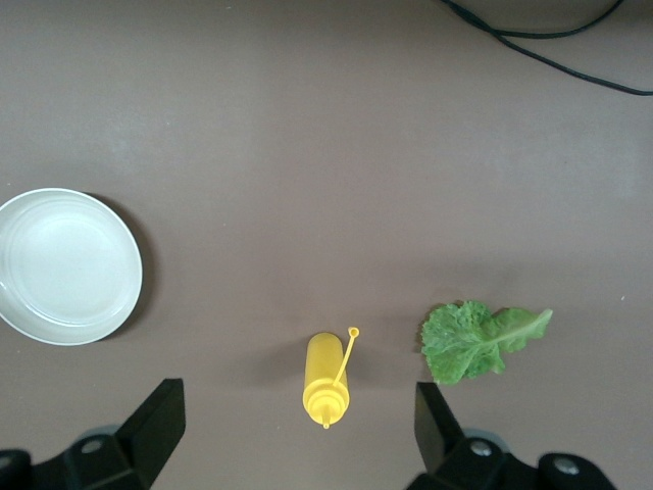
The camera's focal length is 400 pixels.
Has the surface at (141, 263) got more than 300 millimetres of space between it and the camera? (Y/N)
Y
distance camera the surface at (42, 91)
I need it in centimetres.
48.1 centimetres
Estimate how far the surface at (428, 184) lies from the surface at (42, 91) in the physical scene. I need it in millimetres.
496 millimetres
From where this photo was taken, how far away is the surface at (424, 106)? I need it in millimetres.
502 millimetres
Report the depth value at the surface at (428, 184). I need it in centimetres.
51.6 centimetres
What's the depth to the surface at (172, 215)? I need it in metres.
0.508 metres
